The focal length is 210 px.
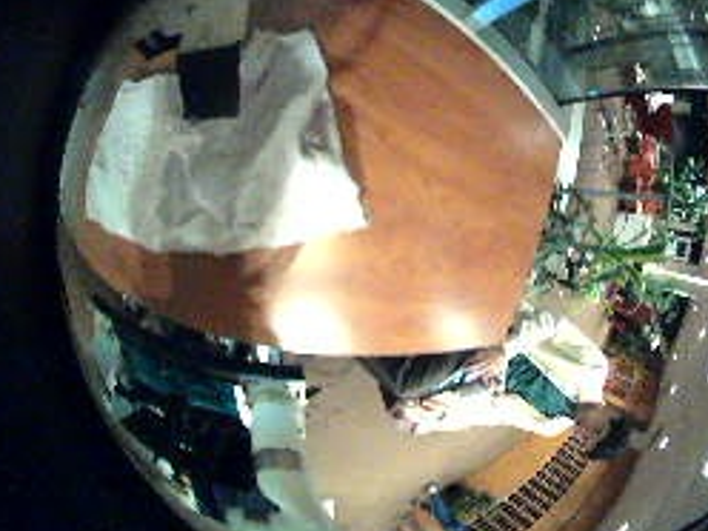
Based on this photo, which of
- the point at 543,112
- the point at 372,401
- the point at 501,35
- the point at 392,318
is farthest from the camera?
the point at 372,401

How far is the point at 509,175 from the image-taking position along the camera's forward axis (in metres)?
0.327

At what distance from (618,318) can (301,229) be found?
6.081 metres

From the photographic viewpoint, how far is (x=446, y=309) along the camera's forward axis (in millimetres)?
388

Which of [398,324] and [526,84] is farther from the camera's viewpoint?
[526,84]

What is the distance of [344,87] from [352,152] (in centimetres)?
9.3

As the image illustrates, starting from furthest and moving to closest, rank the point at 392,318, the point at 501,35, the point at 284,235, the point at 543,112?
the point at 543,112
the point at 501,35
the point at 392,318
the point at 284,235

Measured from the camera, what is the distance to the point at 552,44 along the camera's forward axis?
1.342ft

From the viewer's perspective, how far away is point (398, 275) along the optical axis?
0.341 meters

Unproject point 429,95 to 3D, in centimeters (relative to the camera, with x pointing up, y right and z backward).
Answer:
(26.2, 9.6, -25.4)

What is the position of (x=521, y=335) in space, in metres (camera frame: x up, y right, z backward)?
(-0.305, 0.605, -0.647)

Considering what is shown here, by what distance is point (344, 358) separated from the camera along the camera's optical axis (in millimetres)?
1278

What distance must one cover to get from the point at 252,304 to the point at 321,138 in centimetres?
23.2

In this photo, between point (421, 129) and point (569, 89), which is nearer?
point (421, 129)

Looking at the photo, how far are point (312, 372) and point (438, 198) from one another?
1266mm

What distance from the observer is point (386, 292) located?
34.5 centimetres

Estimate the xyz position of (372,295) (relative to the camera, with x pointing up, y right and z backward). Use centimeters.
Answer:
(-4.7, 2.7, -34.1)

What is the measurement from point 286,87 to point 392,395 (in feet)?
3.451

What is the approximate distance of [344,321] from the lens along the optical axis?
344 millimetres

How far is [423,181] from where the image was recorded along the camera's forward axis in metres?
0.299

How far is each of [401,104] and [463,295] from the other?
0.363m

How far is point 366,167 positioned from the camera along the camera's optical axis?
0.915 ft

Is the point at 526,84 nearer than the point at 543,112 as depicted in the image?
Yes
